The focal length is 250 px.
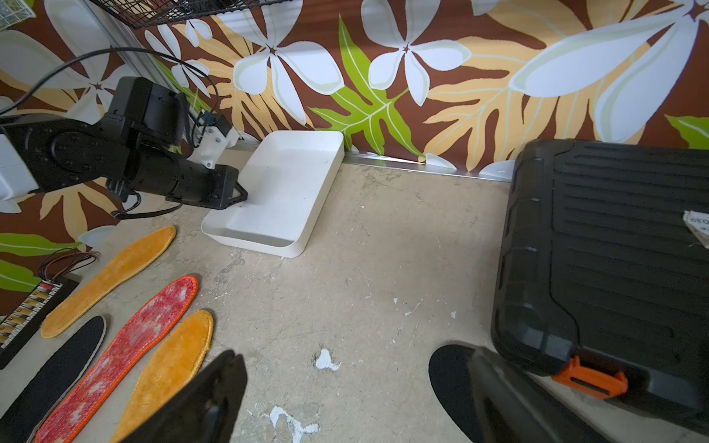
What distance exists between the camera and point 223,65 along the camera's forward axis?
49.5cm

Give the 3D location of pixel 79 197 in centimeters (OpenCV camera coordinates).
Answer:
(-57.9, -4.6, 52.6)

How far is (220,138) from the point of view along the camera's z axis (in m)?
0.409

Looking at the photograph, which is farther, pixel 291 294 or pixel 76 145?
pixel 291 294

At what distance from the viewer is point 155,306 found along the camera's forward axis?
0.389 meters

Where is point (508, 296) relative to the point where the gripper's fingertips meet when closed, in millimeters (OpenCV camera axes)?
(147, 17, 141)

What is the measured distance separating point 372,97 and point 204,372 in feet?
1.360

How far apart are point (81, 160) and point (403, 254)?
37.5 centimetres

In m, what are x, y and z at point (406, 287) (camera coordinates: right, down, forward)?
(0.072, 0.083, 0.335)

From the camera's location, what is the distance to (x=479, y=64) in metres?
0.322

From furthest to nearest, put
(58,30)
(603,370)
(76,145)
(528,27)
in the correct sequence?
(58,30) > (528,27) > (76,145) > (603,370)

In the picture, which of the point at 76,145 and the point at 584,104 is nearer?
the point at 76,145

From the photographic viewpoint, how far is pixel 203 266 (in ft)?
1.401

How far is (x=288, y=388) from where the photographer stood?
0.287m

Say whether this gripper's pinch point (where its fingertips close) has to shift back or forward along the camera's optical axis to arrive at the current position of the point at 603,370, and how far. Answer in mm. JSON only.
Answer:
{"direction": "forward", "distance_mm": 101}

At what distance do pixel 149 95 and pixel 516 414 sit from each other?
41.3cm

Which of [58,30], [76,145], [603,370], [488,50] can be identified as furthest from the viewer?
[58,30]

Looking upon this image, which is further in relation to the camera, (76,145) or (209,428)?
(76,145)

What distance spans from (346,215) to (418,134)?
180mm

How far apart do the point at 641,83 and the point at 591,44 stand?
73 millimetres

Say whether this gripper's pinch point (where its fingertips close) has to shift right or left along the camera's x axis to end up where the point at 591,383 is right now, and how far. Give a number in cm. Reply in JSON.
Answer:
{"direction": "right", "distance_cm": 19.3}

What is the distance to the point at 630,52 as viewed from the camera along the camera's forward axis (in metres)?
0.264

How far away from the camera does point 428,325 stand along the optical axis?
11.87 inches

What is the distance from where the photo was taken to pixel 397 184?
45.0 centimetres

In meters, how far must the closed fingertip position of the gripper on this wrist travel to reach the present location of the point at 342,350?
0.230

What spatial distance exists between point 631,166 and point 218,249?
0.587 meters

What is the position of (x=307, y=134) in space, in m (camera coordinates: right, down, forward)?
(-0.099, -0.173, 0.538)
